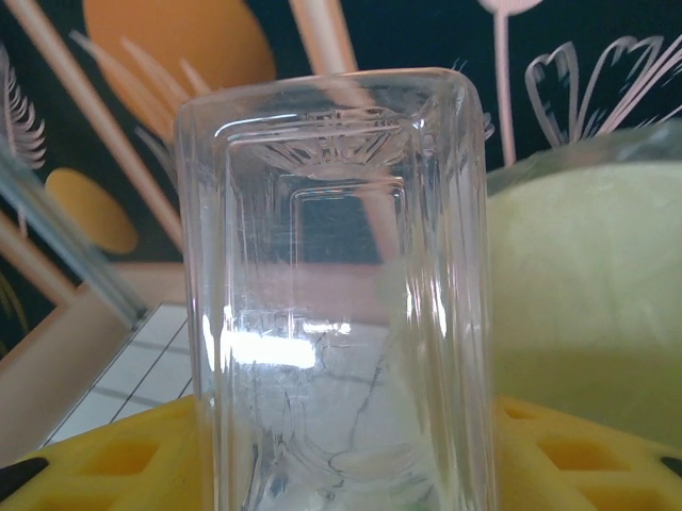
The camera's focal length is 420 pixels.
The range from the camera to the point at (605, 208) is 304 mm.
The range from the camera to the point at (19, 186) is 694 mm.
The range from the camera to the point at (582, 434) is 70 mm.
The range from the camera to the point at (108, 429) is 72 mm.
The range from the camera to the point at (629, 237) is 312 mm.
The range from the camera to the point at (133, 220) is 697 mm.
